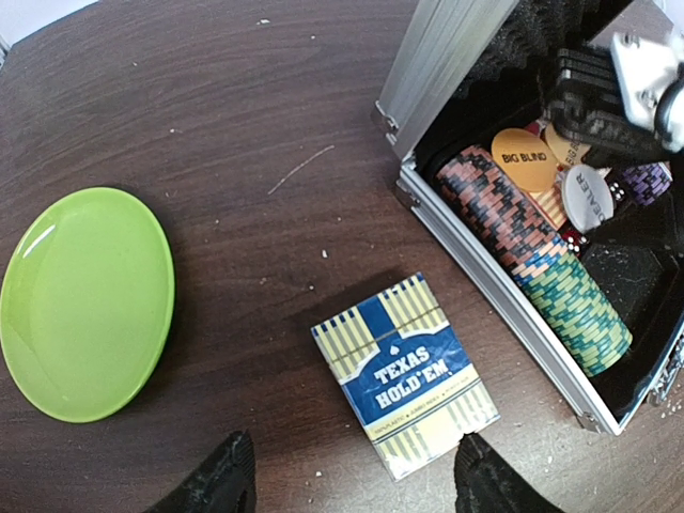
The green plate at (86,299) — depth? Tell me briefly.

That's 191 mm.

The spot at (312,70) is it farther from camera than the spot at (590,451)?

Yes.

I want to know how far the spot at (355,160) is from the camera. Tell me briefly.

Looks like 231 mm.

